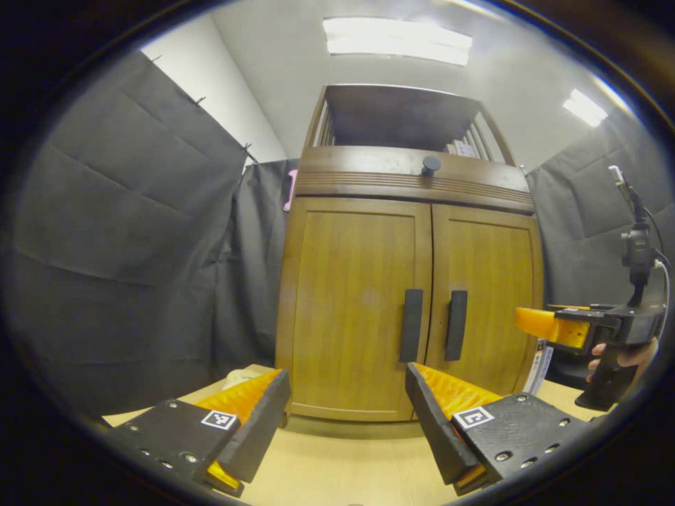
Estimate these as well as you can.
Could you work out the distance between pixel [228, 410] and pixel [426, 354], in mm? 307 millimetres
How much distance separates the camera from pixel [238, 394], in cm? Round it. 8 centimetres
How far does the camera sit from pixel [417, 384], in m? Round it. 0.10 metres
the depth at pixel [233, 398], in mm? 80 millimetres
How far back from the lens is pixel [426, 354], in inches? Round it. 12 inches
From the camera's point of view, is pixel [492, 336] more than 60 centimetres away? no
